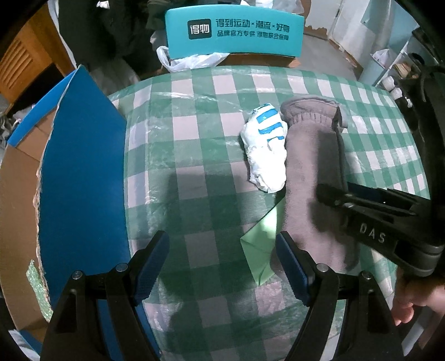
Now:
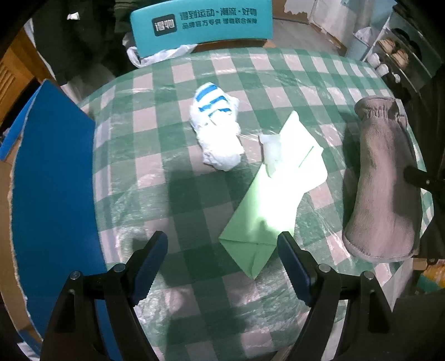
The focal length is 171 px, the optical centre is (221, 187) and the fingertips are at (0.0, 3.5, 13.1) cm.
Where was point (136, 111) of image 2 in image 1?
[176, 117]
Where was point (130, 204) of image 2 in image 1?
[170, 215]
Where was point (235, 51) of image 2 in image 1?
[274, 70]
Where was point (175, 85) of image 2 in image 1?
[216, 97]
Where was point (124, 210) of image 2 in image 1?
[163, 221]
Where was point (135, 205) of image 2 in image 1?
[174, 216]
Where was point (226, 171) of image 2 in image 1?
[269, 193]
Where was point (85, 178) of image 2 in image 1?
[115, 181]
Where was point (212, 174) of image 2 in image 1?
[253, 193]
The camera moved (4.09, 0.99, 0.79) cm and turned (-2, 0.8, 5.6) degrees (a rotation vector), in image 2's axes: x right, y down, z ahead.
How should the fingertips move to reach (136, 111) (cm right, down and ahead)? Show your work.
In image 1: (176, 117)
Lens distortion: too large to triangulate
Depth ≈ 18.3 cm
Right of the camera ≈ -10.8 cm
Down from the camera ≈ -9.7 cm
Offset = (right, down, depth) − fingertips = (-10.8, -9.7, 18.3) − (0.0, 3.5, 13.1) = (-10.8, -13.2, 5.2) cm
Between the fingers? no
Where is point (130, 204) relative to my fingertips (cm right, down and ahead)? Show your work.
In image 1: (170, 215)
Lens distortion: too large to triangulate
Depth ≈ 15.5 cm
Right of the camera ≈ -9.2 cm
Down from the camera ≈ 1.7 cm
Offset = (right, down, depth) − fingertips = (-9.2, 1.7, 15.5) − (0.0, 3.5, 13.1) = (-9.2, -1.8, 2.4) cm
Between the fingers? no
